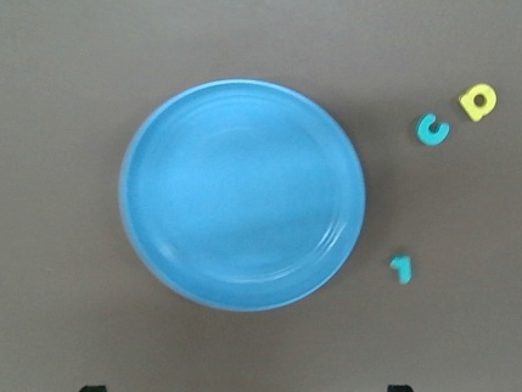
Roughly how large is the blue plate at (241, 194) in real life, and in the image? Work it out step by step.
Physical size: about 19.6 cm
Opposite edges: (157, 110), (327, 279)
Size in the image = sqrt((327 - 157)^2 + (279 - 110)^2) = 240 px
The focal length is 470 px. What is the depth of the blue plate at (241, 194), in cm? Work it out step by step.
Distance = focal length * physical size / size in the image = 470 * 19.6 / 240 = 38.4 cm
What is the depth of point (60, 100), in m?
0.379
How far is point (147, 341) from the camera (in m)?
0.456
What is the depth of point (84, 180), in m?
0.402
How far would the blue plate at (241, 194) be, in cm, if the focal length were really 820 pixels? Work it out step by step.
Distance = focal length * physical size / size in the image = 820 * 19.6 / 240 = 67.0 cm
